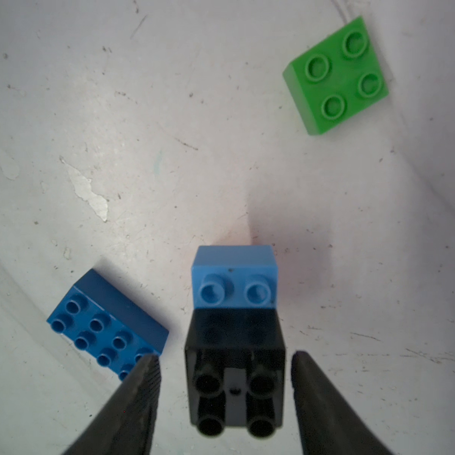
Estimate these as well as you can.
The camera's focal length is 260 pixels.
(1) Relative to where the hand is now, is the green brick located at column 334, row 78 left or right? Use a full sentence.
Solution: Horizontally, the green brick located at column 334, row 78 is offset from the gripper to the right.
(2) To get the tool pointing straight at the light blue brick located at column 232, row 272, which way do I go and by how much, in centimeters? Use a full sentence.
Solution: The sideways and vertical offset from the gripper's axis to the light blue brick located at column 232, row 272 is 0.3 centimetres right and 3.1 centimetres up.
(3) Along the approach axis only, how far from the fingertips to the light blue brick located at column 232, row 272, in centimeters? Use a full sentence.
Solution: For the fingertips to be even with the light blue brick located at column 232, row 272, the arm must advance 1.4 centimetres.
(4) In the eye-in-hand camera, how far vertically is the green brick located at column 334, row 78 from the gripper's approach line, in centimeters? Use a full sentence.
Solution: From the hand camera's perspective, the green brick located at column 334, row 78 is offset from the gripper centerline by 9.1 centimetres up.
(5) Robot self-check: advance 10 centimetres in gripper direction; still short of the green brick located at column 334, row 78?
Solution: No
